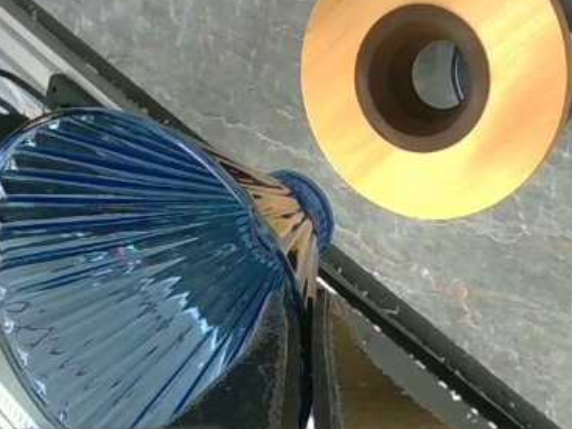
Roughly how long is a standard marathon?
A marathon is about 42.2 kilometres, or 26.2 miles, long.
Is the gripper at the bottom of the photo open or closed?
Closed, or nearly so
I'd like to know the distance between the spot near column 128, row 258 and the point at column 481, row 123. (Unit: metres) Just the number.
0.156
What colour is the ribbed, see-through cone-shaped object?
Blue
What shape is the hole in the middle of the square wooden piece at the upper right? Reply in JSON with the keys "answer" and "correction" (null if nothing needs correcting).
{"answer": "round", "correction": "The wooden piece is round, not square."}
